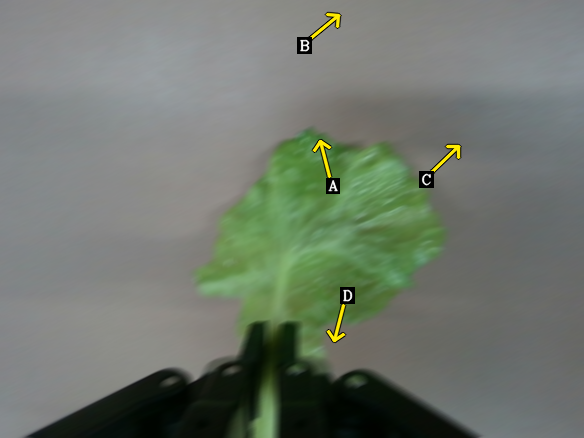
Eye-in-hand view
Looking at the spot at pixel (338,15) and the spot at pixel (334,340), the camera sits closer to the spot at pixel (338,15).
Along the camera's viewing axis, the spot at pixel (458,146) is 21 cm out.
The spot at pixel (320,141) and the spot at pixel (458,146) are 8 cm apart.
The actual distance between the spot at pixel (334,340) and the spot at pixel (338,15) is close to 21 cm.
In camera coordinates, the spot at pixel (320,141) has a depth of 21 cm.
